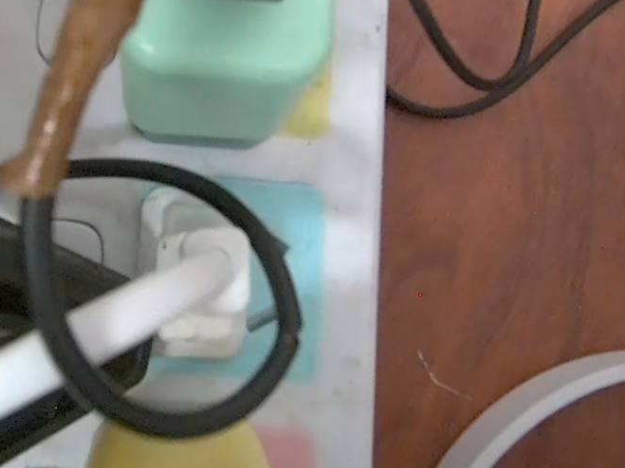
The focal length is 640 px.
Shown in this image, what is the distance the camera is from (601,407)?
0.538ft

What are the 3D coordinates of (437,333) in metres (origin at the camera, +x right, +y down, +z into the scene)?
(0.027, 0.021, 0.155)

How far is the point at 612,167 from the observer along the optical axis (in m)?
0.17

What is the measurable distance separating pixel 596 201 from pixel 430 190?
0.04m

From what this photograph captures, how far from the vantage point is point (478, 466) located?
0.14m

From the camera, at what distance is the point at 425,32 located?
15.9 centimetres

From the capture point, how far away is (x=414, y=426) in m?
0.15

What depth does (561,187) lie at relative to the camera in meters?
0.17

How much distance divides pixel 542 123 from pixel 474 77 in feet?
0.07

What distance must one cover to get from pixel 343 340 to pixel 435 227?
0.04m

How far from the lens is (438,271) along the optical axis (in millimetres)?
156

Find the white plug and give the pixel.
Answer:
[201,282]

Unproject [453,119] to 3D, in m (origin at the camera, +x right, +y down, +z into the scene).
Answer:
(0.032, -0.026, 0.160)

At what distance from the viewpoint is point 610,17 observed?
0.17m
